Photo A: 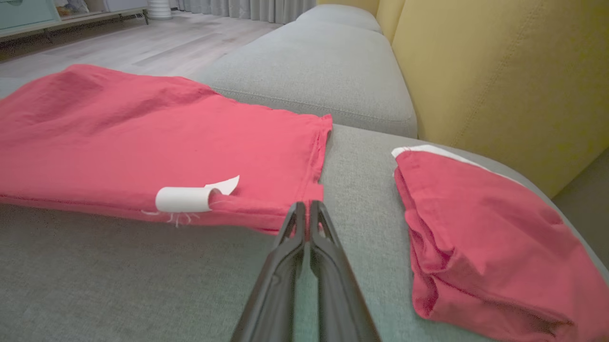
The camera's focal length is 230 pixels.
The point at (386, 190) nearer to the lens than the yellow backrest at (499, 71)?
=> Yes.
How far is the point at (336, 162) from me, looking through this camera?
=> About 27.1 cm.
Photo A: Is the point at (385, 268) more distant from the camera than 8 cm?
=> Yes.
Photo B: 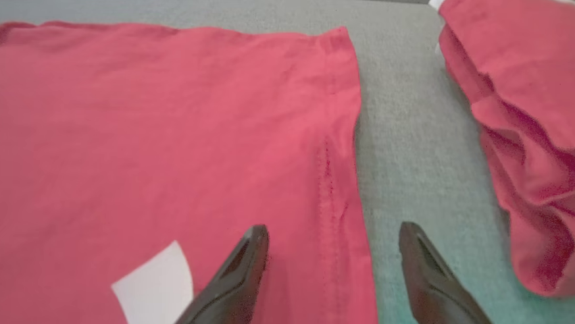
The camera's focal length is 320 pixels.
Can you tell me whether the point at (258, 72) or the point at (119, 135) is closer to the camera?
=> The point at (119, 135).
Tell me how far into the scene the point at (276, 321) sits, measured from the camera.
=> About 9.3 cm.
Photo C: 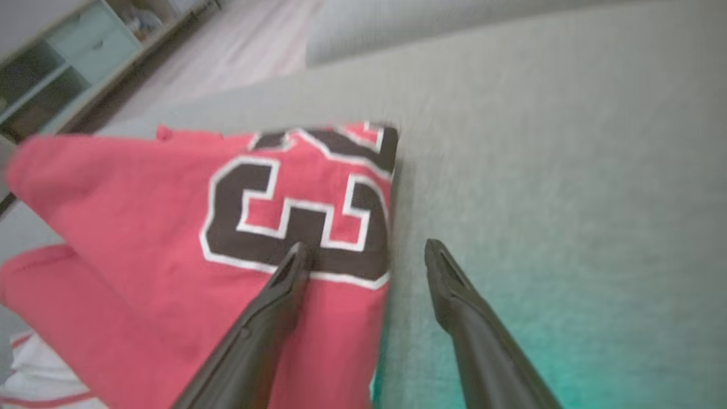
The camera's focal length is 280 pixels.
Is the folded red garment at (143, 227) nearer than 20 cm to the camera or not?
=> Yes.
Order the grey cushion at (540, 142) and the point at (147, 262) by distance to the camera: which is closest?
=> The point at (147, 262).
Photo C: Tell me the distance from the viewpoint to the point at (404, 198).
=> About 14.5 cm.
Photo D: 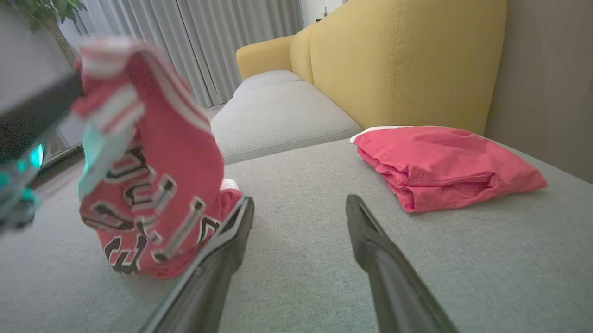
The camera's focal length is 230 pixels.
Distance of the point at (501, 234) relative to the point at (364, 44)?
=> About 59.8 cm.
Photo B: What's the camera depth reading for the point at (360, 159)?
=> About 13.7 cm.
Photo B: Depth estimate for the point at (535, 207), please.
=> About 9.4 cm.
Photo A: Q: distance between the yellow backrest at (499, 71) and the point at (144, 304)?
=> About 56.1 cm.
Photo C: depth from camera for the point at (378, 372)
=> About 10.3 cm.
